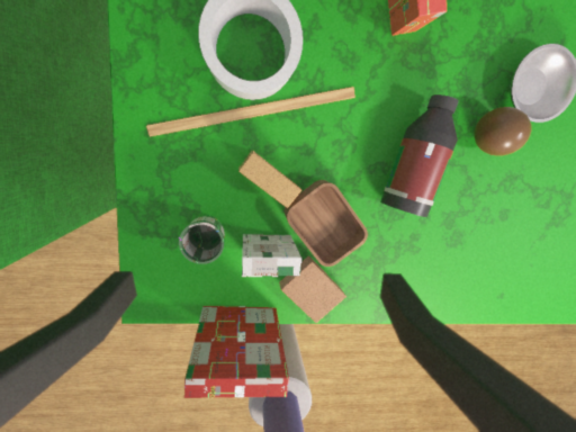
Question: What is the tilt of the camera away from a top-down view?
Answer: 16°.

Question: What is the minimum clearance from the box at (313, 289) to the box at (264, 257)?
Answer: 2.3cm.

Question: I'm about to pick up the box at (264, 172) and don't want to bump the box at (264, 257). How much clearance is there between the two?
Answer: 4.6cm.

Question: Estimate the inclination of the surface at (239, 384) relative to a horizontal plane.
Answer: 2°.

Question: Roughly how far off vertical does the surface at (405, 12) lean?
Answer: 0°.

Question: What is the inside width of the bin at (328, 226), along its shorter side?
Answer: 6.4cm.

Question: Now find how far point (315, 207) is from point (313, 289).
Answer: 10.5cm.

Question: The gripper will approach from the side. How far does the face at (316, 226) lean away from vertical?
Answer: 90°.

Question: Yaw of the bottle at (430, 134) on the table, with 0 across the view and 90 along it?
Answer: 74°.

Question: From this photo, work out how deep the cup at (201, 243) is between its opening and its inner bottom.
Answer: 5.1cm.

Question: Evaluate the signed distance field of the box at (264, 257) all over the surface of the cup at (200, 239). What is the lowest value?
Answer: 2.0cm.

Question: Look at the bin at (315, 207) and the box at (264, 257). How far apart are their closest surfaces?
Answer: 0.9cm.

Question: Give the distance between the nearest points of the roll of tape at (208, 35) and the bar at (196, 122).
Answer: 0.6cm.

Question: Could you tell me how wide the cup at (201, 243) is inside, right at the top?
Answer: 4.1cm.

